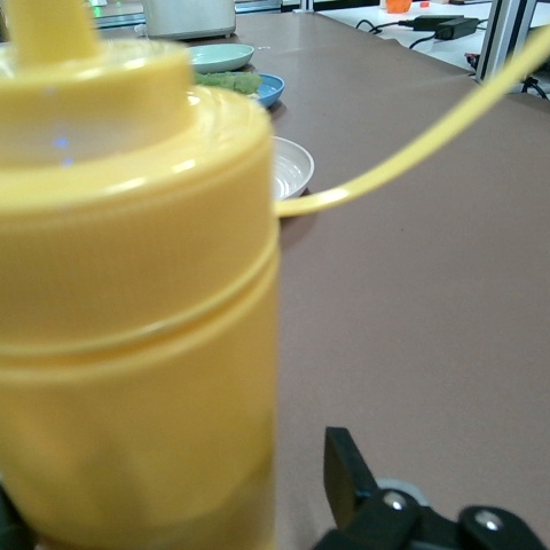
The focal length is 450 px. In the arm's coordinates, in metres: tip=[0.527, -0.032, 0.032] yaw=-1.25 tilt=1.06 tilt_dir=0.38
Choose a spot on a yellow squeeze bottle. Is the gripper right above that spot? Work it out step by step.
Yellow squeeze bottle: pixel (71, 226)
Spot straight below the gripper: (215, 490)
Offset right in the picture ≈ -0.003 m
Offset up in the picture ≈ -0.039 m (measured parallel to the ground, though from here the point appears above the landing spot)
Picture right, in the arm's axes = (cos(yaw), sin(yaw)) = (cos(-1.25), sin(-1.25)) = (0.315, -0.949)
Picture up, in the arm's axes = (-sin(yaw), cos(yaw)) = (0.949, 0.315)
Move = offset right · picture right + offset up · picture up = -0.003 · (0.315, -0.949) + (-0.039) · (0.949, 0.315) = (-0.038, -0.009) m
New position = tip + move = (0.527, -0.032) + (-0.038, -0.009) = (0.489, -0.041) m
Length of the move = √((-0.038)² + (-0.009)²) = 0.039 m
Lined up (within 0.02 m)? 0.039 ≥ 0.02, so no
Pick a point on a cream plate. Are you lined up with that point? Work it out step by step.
Cream plate: pixel (292, 159)
Spot straight below the gripper: (215, 490)
Offset right in the picture ≈ 0.070 m
Offset up in the picture ≈ 0.319 m
Picture right, in the arm's axes = (cos(yaw), sin(yaw)) = (cos(-1.25), sin(-1.25)) = (0.315, -0.949)
Picture up, in the arm's axes = (-sin(yaw), cos(yaw)) = (0.949, 0.315)
Move = offset right · picture right + offset up · picture up = 0.070 · (0.315, -0.949) + 0.319 · (0.949, 0.315) = (0.325, 0.034) m
New position = tip + move = (0.527, -0.032) + (0.325, 0.034) = (0.852, 0.002) m
Length of the move = √(0.325² + 0.034²) = 0.327 m
Lined up (within 0.02 m)? 0.327 ≥ 0.02, so no
